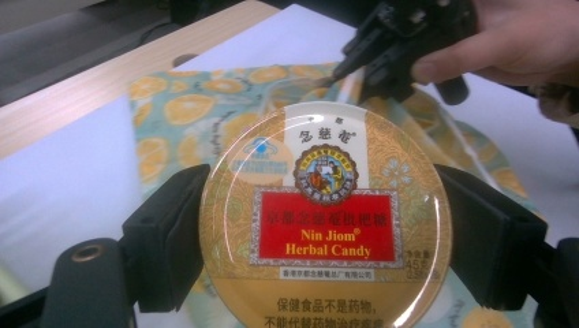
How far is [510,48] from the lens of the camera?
0.637 feet

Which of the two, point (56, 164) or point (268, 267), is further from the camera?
point (56, 164)

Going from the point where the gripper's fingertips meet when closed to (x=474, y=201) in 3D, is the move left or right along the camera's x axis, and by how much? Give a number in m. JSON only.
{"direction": "right", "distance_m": 0.036}

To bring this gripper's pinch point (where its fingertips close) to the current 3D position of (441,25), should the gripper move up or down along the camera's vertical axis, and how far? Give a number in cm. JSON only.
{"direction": "up", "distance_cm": 10.1}

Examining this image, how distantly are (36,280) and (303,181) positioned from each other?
24.6 cm

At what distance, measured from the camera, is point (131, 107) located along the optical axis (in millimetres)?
296

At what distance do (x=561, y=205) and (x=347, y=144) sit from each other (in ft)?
1.221

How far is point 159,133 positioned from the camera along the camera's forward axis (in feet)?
0.871

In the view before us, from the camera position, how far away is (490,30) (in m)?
0.196

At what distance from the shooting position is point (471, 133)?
0.347 meters

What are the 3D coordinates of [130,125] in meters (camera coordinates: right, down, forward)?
(-0.171, -0.042, 0.317)

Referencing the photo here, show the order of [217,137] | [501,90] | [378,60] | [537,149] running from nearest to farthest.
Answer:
[378,60] → [217,137] → [537,149] → [501,90]

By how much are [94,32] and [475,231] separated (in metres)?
2.039

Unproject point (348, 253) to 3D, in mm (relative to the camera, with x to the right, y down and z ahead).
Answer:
(14, 21, 69)

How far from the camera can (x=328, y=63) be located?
1.418 feet

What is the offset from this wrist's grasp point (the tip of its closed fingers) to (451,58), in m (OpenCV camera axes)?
(0.099, -0.078, 0.084)

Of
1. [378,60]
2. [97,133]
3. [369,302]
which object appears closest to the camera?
[369,302]

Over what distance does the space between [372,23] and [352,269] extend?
0.217 m

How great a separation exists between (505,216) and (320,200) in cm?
4.1

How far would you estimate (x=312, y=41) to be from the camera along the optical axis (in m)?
0.474

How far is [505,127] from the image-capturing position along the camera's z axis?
391 millimetres

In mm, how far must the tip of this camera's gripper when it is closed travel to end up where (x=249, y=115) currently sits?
164

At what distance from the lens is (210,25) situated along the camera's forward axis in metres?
0.513

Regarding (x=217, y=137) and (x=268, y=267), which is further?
(x=217, y=137)

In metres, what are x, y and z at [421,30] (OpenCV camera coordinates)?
(0.092, -0.093, 0.205)

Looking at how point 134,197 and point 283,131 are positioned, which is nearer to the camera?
point 283,131

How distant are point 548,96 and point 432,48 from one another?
13.5cm
